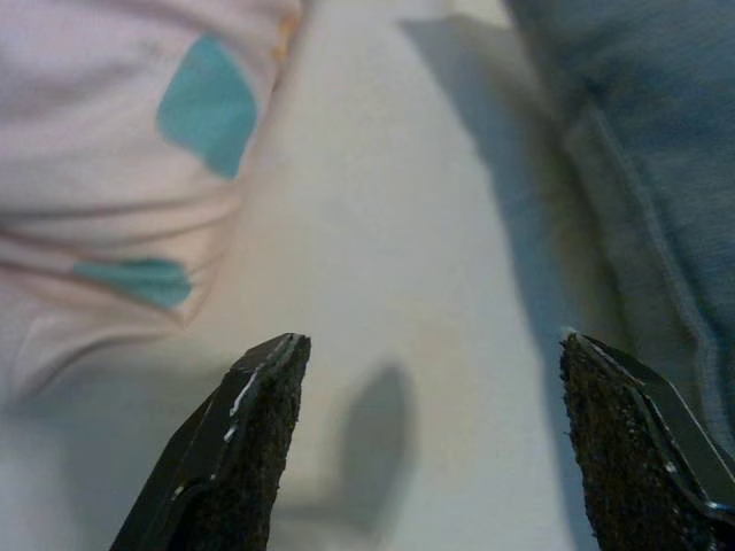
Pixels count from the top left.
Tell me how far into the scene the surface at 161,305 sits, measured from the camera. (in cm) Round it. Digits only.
18

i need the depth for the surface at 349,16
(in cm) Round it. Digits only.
28

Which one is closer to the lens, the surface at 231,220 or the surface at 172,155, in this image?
surface at 172,155

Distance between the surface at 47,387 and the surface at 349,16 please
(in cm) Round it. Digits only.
25

